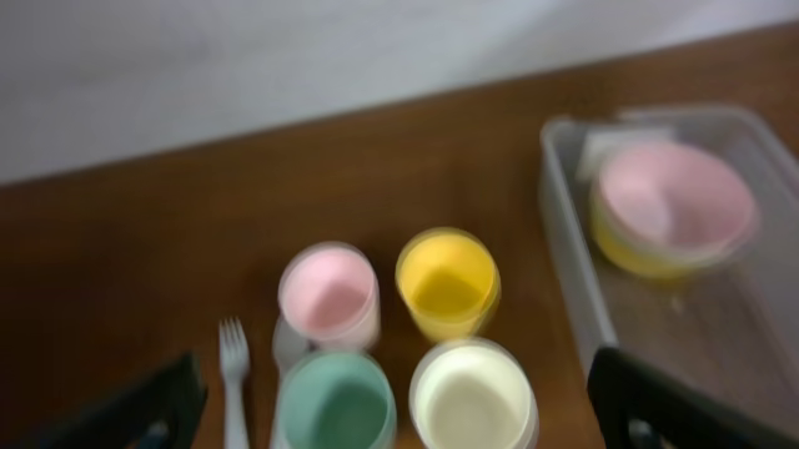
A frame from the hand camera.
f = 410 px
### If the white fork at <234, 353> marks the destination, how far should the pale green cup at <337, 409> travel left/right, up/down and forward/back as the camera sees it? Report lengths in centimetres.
Left: 10.5 cm, then up: 3.3 cm, then forward: 4.4 cm.

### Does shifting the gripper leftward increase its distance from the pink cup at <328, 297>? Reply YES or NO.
NO.

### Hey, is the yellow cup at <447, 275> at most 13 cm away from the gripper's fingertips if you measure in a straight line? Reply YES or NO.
NO.

